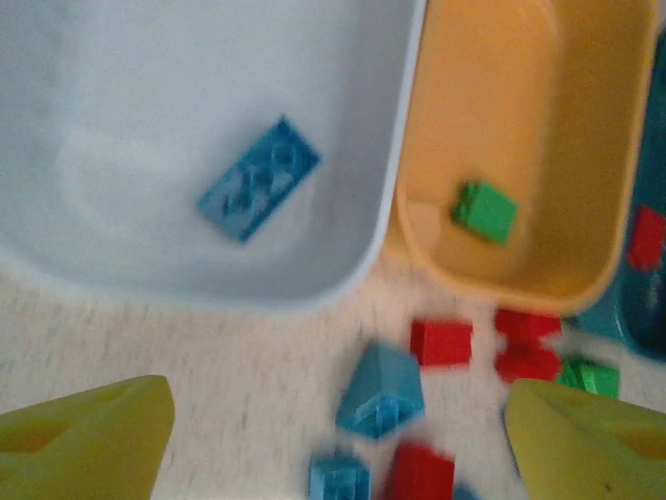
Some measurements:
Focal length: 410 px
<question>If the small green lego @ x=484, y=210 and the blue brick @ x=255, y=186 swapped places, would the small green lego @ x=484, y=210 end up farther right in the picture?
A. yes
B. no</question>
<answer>B. no</answer>
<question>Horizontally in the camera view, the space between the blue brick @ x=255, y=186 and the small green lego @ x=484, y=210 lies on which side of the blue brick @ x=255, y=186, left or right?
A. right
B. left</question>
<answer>A. right</answer>
